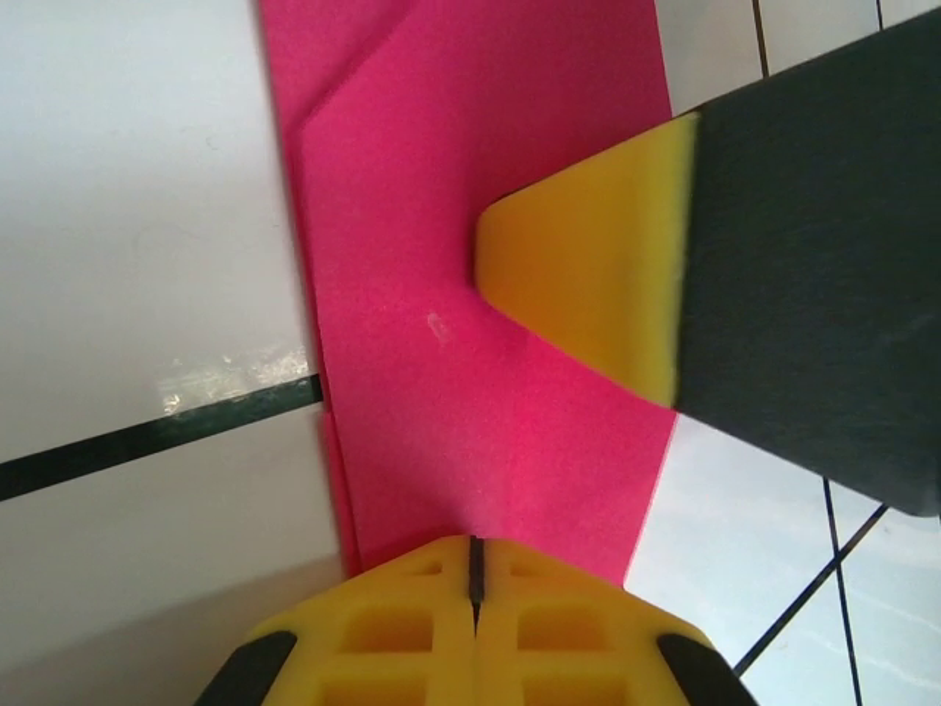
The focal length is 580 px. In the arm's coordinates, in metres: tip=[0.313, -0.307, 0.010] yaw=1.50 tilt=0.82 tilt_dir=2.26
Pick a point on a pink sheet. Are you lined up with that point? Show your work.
Pink sheet: at (430, 109)
Where the gripper would land, going straight down: (460, 562)
Error right in the picture ≈ -0.009 m
Error up in the picture ≈ 0.074 m
Picture right, in the arm's axes = (cos(yaw), sin(yaw)) = (cos(1.50), sin(1.50)) = (0.071, 0.997)
Picture up, in the arm's axes = (-sin(yaw), cos(yaw)) = (-0.997, 0.071)
Move = error right × picture right + error up × picture up = -0.009 × (0.071, 0.997) + 0.074 × (-0.997, 0.071) = (-0.074, -0.004) m
Goal = tip + move = (0.313, -0.307) + (-0.074, -0.004) = (0.239, -0.311) m
Distance to move = √((-0.074)² + (-0.004)²) = 0.074 m
Lined up (within 0.02 m)? 0.074 ≥ 0.02, so no
